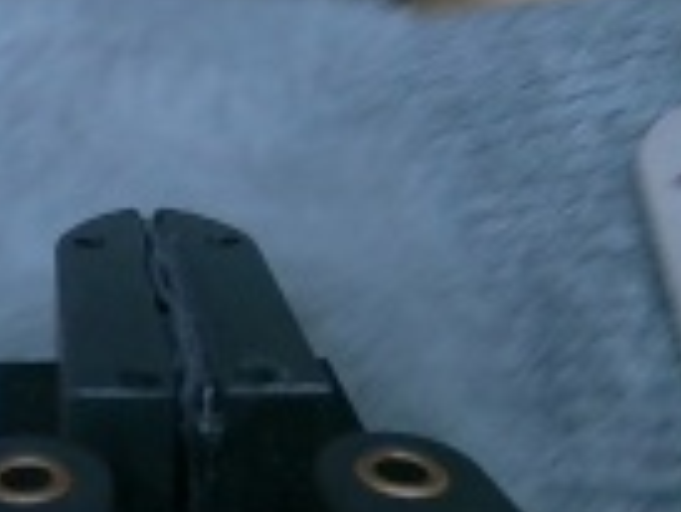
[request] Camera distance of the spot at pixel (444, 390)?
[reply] 12.1 cm
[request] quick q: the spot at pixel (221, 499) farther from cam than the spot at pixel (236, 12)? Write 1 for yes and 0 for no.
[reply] 0
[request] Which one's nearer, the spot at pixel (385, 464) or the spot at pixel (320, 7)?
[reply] the spot at pixel (385, 464)
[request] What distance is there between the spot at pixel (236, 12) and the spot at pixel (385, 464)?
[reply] 10.1 cm
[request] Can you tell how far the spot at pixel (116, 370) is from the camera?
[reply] 7.9 cm
